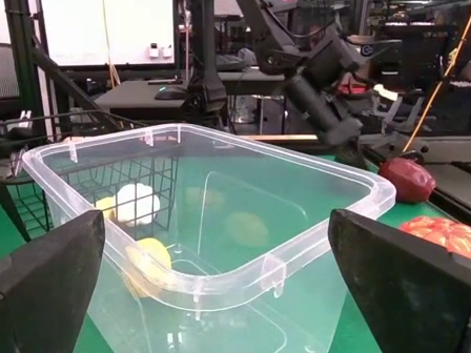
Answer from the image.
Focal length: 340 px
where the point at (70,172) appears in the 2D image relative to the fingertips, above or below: above
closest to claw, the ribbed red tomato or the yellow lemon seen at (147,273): yellow lemon
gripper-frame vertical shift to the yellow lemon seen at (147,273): 3.5 cm down
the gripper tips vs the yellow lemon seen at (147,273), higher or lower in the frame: higher
